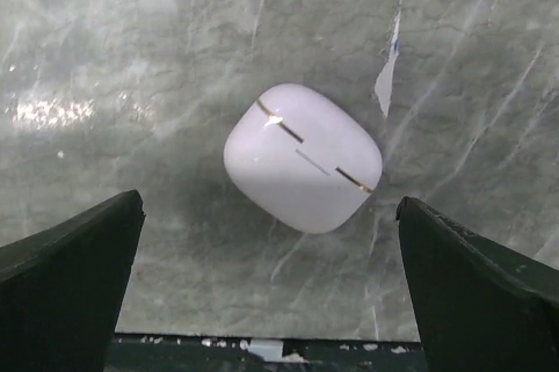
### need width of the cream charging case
~5.2 cm

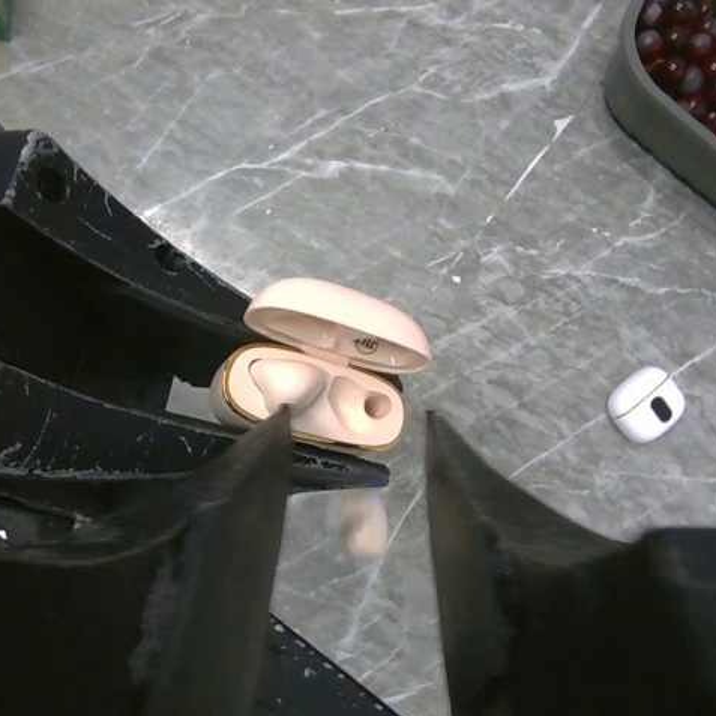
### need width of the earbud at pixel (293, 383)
~1.2 cm

